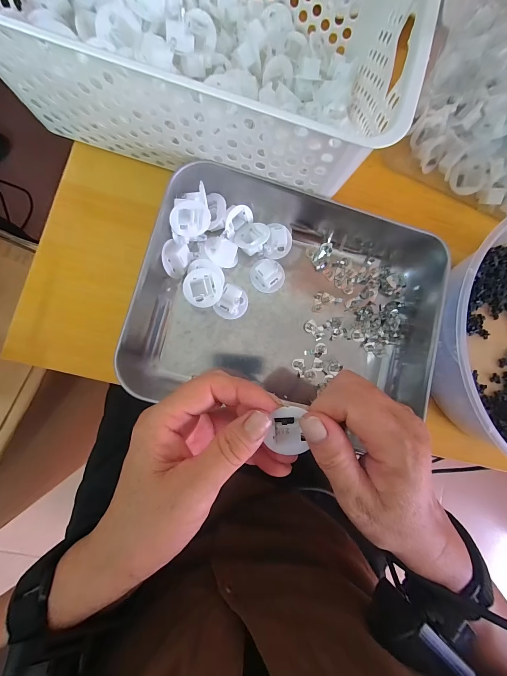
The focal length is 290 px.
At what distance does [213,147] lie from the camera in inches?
8.67

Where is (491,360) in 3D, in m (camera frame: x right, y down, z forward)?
(0.249, 0.024, 0.295)

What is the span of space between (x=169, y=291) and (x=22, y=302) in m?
0.127

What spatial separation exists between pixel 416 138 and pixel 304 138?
19.1cm

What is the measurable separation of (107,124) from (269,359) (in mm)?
231

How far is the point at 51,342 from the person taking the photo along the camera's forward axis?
249 mm

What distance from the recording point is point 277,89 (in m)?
0.275

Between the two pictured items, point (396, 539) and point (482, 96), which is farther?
point (482, 96)

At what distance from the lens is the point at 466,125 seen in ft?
0.951

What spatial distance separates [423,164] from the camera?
0.301 metres

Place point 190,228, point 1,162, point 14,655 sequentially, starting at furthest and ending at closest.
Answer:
point 1,162 > point 190,228 > point 14,655

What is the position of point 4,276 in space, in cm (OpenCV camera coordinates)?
(-27.1, -6.6, 31.7)

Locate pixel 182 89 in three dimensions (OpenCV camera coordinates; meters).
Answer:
(-0.043, -0.149, 0.176)

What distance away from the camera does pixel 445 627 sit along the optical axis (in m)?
0.167

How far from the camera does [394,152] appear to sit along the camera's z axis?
306 mm

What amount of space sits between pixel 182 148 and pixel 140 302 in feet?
0.414

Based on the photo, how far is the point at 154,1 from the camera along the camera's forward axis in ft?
0.759

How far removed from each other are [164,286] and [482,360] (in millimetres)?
324

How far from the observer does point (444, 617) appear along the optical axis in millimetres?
169

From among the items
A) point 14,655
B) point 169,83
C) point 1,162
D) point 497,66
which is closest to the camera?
point 14,655

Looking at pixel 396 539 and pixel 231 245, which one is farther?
pixel 231 245

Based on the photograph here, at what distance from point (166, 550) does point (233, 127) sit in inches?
9.97
